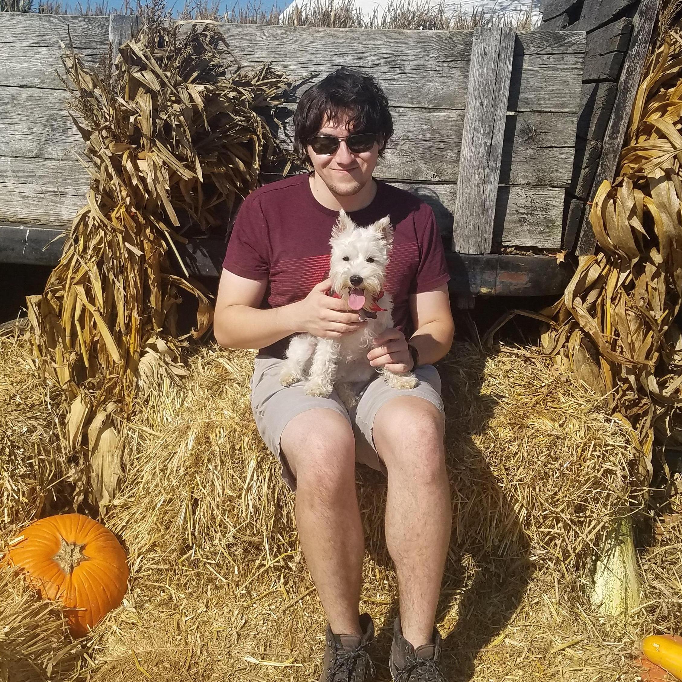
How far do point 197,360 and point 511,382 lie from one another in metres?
1.82

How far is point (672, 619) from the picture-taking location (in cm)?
287

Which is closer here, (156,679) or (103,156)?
(156,679)

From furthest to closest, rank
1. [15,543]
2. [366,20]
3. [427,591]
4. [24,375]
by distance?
[366,20] > [24,375] > [15,543] > [427,591]

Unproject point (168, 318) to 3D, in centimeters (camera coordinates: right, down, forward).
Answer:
(-100, -13, 337)

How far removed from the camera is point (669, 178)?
9.60 ft

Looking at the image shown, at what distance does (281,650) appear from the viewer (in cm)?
256

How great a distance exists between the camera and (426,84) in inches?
132

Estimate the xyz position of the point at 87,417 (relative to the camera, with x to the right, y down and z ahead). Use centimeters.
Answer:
(-136, 41, 311)

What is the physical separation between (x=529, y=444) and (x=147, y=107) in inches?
101

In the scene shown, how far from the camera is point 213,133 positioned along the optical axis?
10.4 feet

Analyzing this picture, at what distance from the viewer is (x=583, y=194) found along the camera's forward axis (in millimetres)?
3373

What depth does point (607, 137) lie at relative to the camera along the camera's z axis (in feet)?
10.6

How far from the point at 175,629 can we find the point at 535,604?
1678mm

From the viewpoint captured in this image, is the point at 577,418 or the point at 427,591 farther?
the point at 577,418

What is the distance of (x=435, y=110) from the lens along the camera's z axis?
338cm

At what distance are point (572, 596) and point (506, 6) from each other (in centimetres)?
636

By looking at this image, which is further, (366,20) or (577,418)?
(366,20)

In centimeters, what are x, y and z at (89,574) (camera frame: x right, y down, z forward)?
(-115, 107, 266)

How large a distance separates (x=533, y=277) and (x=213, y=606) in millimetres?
2446

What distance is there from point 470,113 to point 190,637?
304 centimetres

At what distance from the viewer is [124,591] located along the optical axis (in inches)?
109

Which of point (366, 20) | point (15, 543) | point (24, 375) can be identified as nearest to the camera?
point (15, 543)
